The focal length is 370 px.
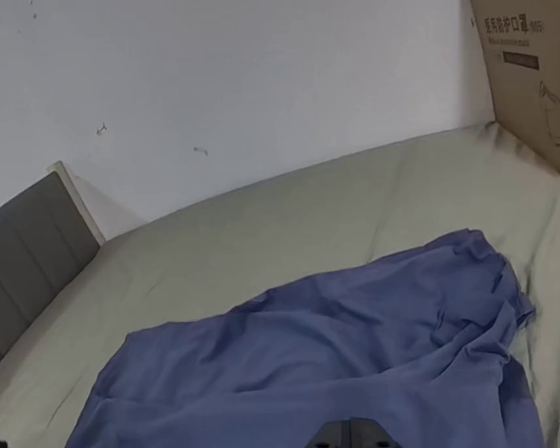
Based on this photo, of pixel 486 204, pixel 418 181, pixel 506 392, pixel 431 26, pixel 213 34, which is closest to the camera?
pixel 506 392

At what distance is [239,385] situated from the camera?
0.41 metres

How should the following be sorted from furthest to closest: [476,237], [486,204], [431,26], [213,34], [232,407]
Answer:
[213,34], [431,26], [486,204], [476,237], [232,407]

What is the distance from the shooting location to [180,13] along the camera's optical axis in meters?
1.02

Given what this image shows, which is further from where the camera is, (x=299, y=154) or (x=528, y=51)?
(x=299, y=154)

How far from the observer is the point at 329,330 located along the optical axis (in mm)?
421

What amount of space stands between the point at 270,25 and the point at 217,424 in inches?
40.09

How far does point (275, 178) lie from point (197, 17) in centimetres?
56.5

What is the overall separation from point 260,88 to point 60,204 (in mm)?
856

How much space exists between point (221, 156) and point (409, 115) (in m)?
0.61

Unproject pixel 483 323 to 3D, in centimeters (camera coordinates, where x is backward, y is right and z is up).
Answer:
(-33.7, 21.2, -10.2)

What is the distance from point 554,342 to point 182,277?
0.69 m

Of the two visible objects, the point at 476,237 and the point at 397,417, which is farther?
the point at 476,237

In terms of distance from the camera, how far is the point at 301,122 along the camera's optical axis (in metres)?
1.12

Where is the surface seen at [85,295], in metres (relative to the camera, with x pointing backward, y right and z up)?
(-0.973, -0.567, -0.186)

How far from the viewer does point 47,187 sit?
1241 mm

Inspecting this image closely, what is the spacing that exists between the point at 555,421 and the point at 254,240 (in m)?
0.65

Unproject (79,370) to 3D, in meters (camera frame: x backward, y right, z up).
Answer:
(-0.612, -0.394, -0.261)

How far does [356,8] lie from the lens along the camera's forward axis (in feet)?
3.05

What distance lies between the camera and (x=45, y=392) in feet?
1.96

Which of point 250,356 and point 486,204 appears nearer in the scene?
point 250,356

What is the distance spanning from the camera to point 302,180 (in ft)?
3.43

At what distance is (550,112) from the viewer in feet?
1.86
